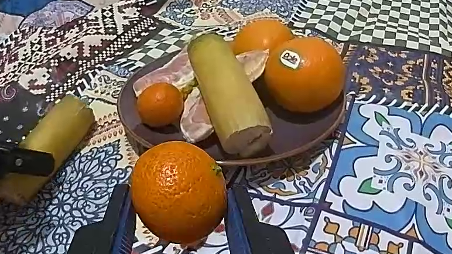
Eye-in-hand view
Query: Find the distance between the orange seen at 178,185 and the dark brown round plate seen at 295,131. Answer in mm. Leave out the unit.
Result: 184
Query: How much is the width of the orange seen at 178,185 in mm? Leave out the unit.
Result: 29
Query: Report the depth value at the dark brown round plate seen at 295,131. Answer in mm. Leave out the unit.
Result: 264
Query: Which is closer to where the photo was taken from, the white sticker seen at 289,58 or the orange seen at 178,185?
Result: orange
